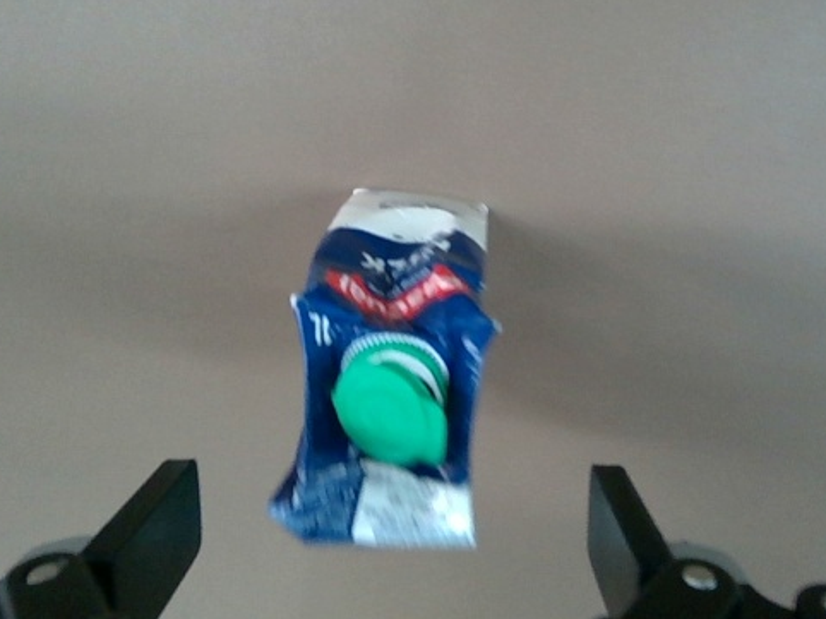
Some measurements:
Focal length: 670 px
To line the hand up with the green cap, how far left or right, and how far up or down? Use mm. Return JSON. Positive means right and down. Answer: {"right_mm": -3, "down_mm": -20}
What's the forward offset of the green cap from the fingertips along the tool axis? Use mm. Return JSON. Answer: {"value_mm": 15}
